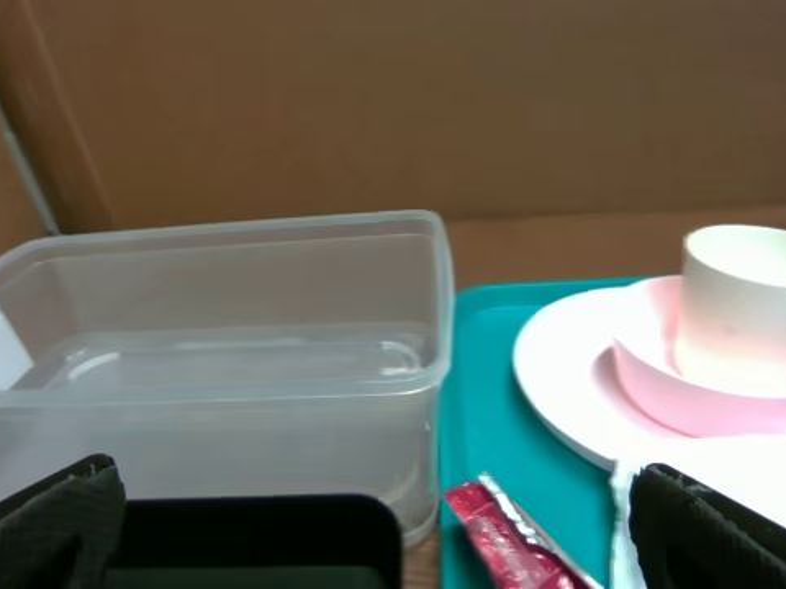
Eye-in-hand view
> Which arrow key, left or right, moves a cursor on this image from the cup toward the packet at pixel 511,532?
left
> If you widened the canvas to add room next to the packet at pixel 511,532 on the side away from the cup, which edge would you extend, right or left?
left
> If a hand at the photo's centre reaches for the tub at pixel 182,354, does it go left or right?
left
> Would the tub at pixel 182,354 sit on the right once the photo is rotated through 180 degrees?
yes
